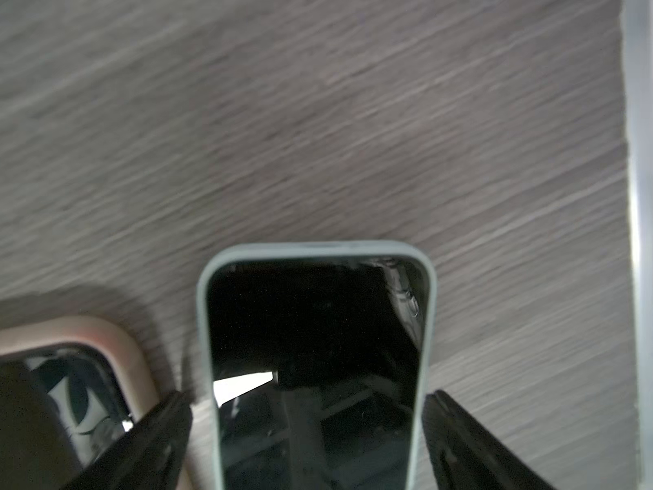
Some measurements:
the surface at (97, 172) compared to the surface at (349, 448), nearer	The surface at (97, 172).
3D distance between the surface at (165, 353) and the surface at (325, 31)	104 mm.
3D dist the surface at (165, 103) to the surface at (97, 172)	26 mm.
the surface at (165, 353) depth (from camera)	90 mm.
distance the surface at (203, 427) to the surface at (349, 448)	55 mm.
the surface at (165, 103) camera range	72 mm.
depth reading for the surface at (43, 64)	66 mm.
